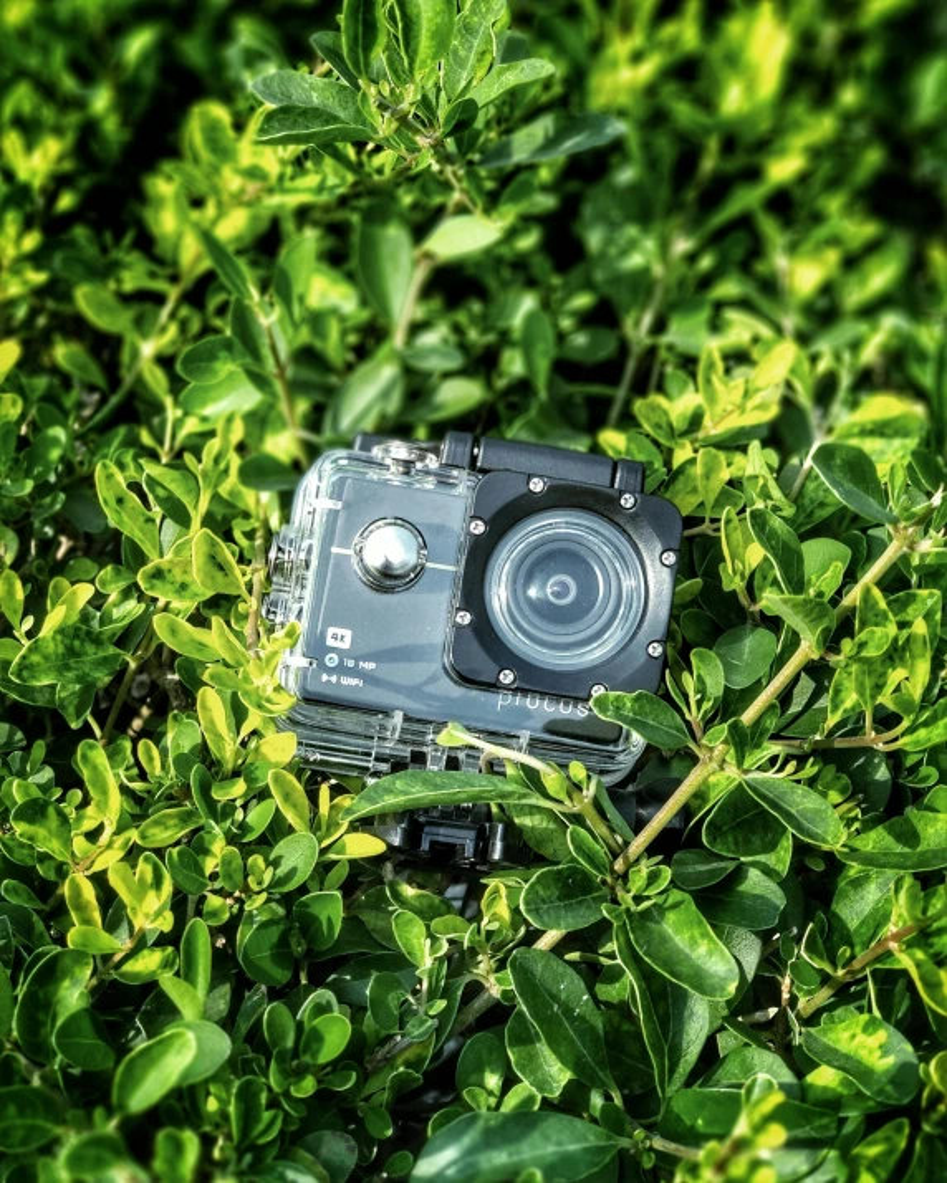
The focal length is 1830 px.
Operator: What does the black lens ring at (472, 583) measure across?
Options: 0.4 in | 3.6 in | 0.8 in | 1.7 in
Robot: 1.7 in
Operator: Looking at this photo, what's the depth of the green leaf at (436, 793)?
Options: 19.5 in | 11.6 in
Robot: 11.6 in
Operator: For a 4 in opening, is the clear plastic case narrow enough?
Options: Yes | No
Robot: Yes
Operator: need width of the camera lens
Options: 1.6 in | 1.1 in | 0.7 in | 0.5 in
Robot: 1.1 in
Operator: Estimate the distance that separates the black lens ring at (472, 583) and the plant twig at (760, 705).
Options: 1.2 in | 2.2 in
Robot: 2.2 in
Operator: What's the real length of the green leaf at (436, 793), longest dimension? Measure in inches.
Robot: 1.3 in
